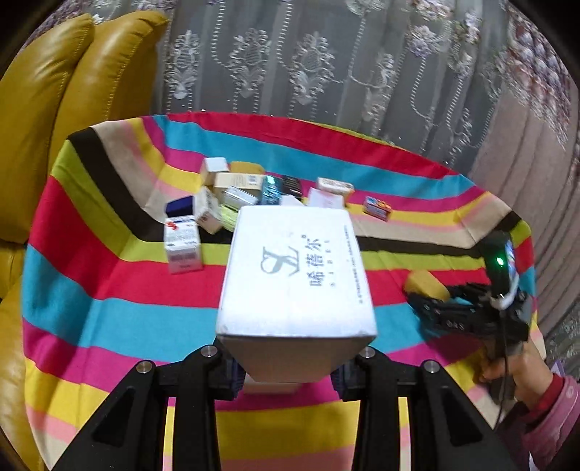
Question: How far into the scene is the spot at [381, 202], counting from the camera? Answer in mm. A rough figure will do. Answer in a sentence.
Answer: It's roughly 460 mm from the lens.

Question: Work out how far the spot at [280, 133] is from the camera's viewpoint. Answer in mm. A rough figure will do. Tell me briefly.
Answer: 430 mm or so.

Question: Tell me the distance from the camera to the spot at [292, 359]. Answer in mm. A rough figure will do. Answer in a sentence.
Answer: Its depth is about 62 mm.

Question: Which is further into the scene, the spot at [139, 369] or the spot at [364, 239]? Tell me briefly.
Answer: Farther: the spot at [364, 239]

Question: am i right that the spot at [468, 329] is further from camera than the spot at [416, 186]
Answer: No.

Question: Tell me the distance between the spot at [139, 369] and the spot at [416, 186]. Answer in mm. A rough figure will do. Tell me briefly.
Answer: roughly 651 mm

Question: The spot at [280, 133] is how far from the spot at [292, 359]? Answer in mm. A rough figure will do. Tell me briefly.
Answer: Looks like 462 mm.

